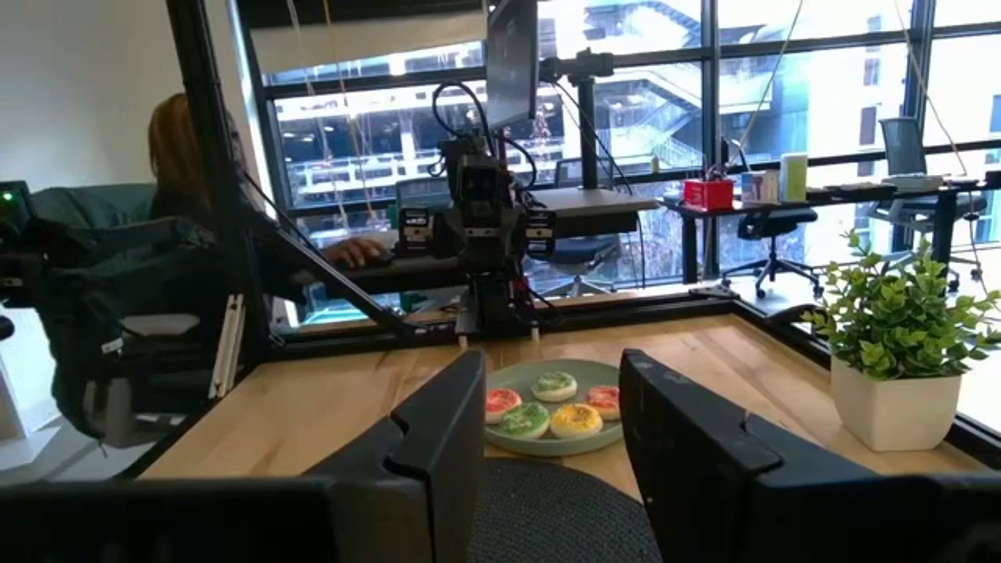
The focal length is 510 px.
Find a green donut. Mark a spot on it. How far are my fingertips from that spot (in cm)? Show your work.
Where the fingertips would meet: pixel (559, 370), depth ≈ 10.9 cm
Green donut: pixel (526, 416), depth ≈ 48.3 cm
Ahead = object depth - fingertip depth = 48.3 - 10.9 = 37.4 cm
Right of the fingertips ≈ 0.5 cm
Down from the fingertips ≈ 10.7 cm
Distance = √(ahead² + right² + down²) = √(37.4² + 0.5² + 10.7²) = 38.9 cm
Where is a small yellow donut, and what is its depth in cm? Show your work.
Location: (574, 423)
Edge pixels: (551, 421), (601, 421)
Apparent span = 601 - 551 = 50 px
Physical span ≈ 4.6 cm
Distance from the camera = focal length × physical span / apparent span = 510 × 4.6 / 50 = 46.9 cm
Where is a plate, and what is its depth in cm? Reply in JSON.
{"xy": [596, 374], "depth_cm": 58.0}
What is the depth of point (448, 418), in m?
0.073
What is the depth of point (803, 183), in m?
2.241
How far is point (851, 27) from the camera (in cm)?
318.3
